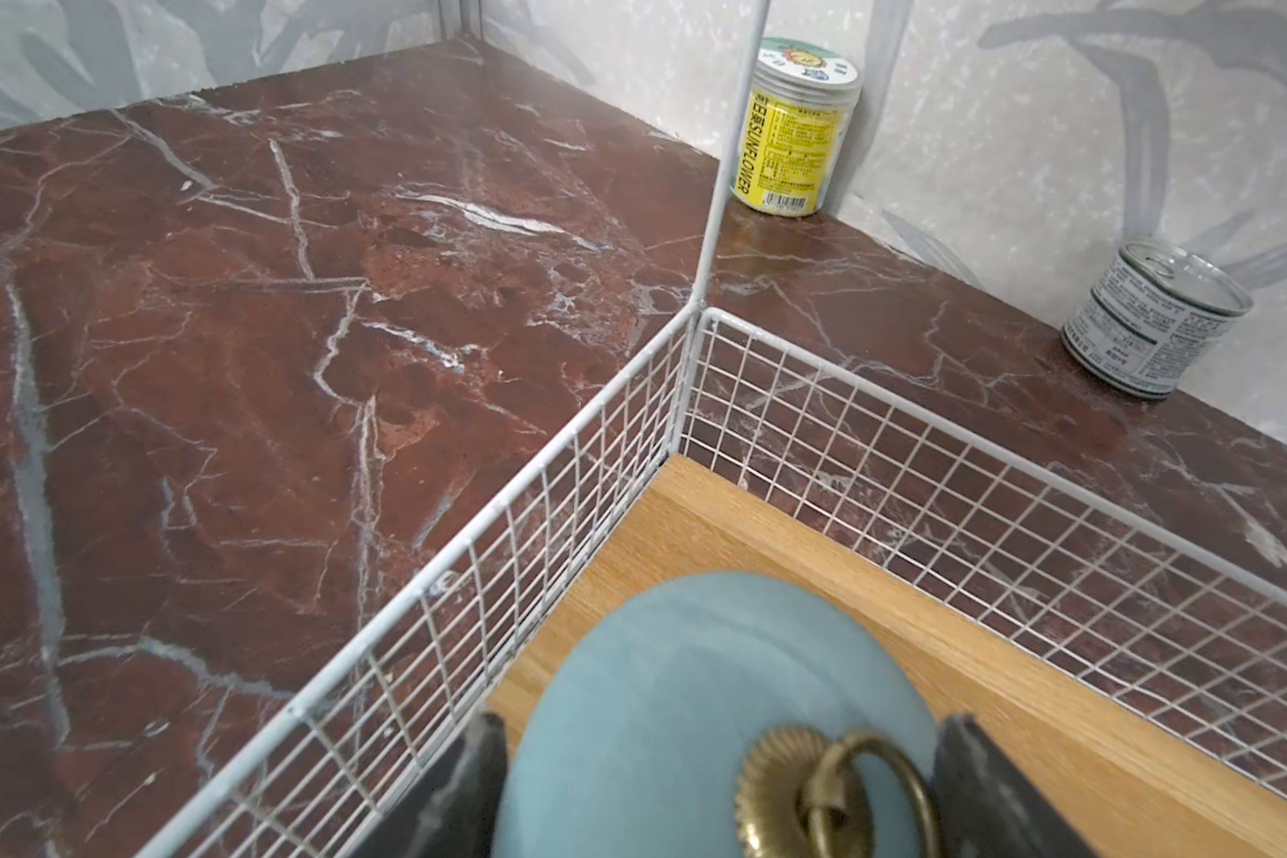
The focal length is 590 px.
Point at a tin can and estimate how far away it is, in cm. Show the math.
Position in the image: (1161, 306)
Edge pixels: (1110, 383), (1200, 257)
Size in the image = sqrt((1200 - 1110)^2 + (383 - 257)^2) = 155 px
True size: about 9.0 cm
Depth = focal length * true size / size in the image = 590 * 9.0 / 155 = 34.3 cm
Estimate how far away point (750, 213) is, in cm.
42.7
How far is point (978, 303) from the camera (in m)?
0.406
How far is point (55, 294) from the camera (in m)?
0.259
